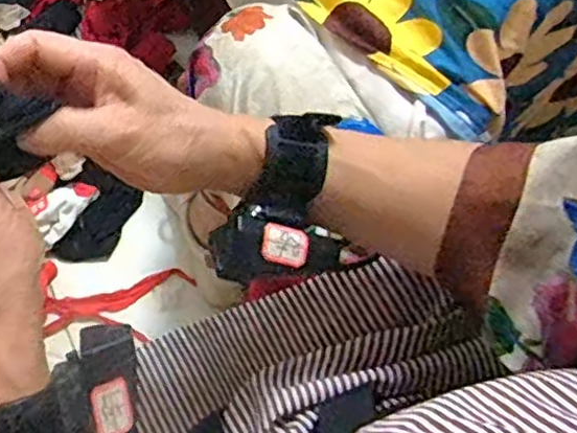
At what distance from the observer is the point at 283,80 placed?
50.1 cm

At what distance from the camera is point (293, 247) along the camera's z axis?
375 mm

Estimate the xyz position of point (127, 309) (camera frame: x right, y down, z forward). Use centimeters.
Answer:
(-23.1, 12.8, 93.2)

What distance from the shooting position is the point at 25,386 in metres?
0.314

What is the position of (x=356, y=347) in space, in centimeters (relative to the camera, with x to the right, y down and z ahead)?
(4.0, 8.3, 47.9)

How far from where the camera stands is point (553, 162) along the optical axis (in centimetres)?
38.5

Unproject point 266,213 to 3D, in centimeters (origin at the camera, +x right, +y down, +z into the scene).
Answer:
(-1.4, -0.3, 37.3)

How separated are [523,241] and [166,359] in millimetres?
262

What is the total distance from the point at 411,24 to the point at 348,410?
0.966ft

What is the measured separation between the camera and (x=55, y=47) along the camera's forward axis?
30.9 centimetres

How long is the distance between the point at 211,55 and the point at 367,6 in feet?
0.453

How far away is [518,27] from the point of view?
55.3cm

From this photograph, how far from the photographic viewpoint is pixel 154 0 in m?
1.062

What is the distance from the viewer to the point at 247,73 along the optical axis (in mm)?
499

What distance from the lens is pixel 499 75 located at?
0.553 metres

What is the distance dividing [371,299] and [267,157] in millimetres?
163

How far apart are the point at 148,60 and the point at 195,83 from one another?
0.525 meters

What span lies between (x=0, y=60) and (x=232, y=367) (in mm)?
290
